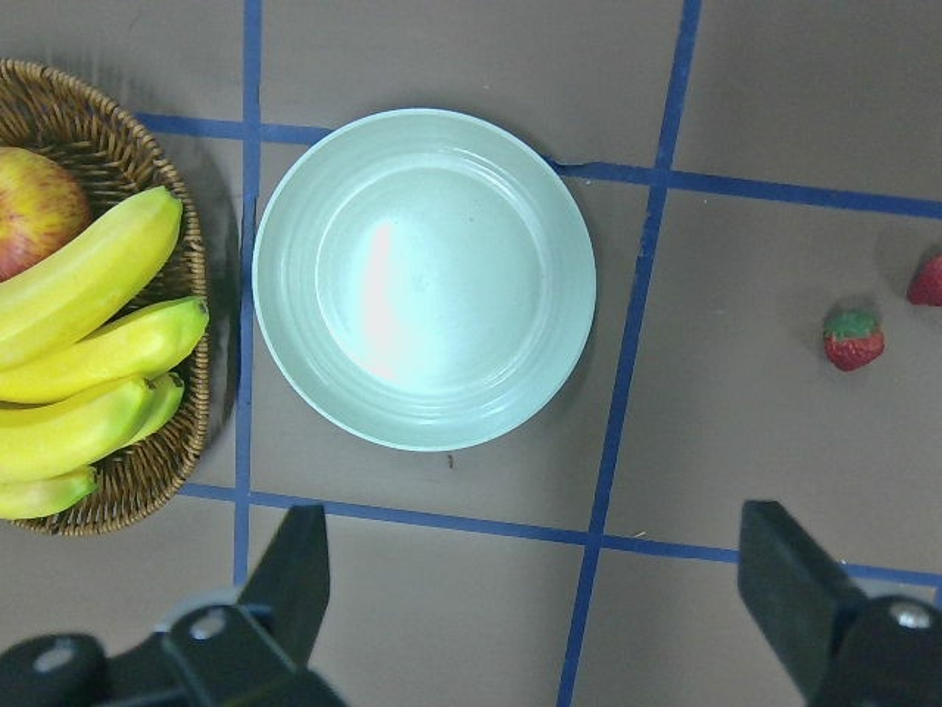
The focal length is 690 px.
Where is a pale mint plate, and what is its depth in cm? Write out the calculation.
Position in the image: (423, 265)
Edges: (253, 279), (595, 279)
Size in the image = 595 − 253 = 342 px
Actual size ≈ 19.6 cm
Distance = focal length × actual size / size in the image = 690 × 19.6 / 342 = 39.5 cm
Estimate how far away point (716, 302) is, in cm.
41.6
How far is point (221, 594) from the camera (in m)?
0.49
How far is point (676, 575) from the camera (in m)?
0.47
